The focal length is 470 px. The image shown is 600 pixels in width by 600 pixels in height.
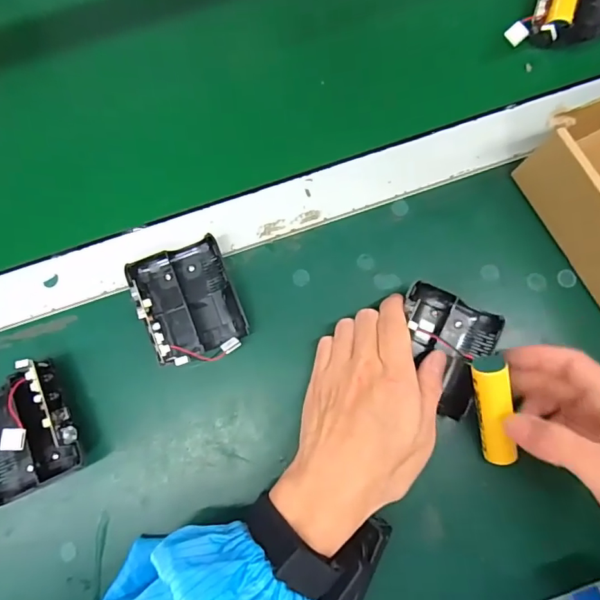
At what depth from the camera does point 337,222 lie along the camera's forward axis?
37.0 cm

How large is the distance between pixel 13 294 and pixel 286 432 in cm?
23.0

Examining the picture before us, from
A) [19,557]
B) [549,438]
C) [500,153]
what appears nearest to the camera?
[549,438]

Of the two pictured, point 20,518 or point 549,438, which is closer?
point 549,438

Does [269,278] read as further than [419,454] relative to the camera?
Yes

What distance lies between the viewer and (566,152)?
30.5cm

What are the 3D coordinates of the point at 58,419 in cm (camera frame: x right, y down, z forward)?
(-16.0, 7.9, 30.9)

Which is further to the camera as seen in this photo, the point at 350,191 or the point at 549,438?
the point at 350,191

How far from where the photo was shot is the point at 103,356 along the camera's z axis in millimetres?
352

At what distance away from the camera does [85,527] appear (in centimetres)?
32.9

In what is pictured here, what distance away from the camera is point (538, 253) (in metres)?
0.368

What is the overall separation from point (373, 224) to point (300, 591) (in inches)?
9.85

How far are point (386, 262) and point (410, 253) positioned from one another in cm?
2.0

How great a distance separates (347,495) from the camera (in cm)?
28.1

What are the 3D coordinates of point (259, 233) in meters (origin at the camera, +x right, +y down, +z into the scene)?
(-0.032, -0.052, 0.366)

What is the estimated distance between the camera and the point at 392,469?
0.284 meters

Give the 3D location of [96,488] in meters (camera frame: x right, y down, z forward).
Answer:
(-0.145, 0.134, 0.334)

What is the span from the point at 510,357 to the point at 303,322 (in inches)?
5.82

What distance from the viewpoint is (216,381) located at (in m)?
0.351

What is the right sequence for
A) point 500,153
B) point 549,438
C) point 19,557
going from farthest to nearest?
point 500,153, point 19,557, point 549,438

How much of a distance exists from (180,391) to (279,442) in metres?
0.082

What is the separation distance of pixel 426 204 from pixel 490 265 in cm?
6.8

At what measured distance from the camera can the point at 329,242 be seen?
0.369m
